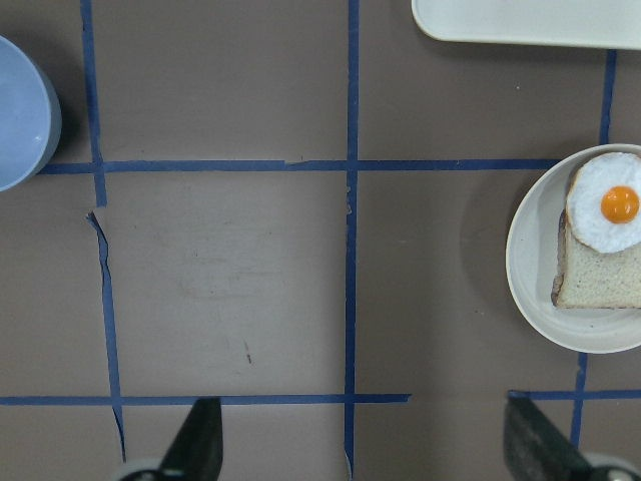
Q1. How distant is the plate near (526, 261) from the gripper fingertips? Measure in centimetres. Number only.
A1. 34.9

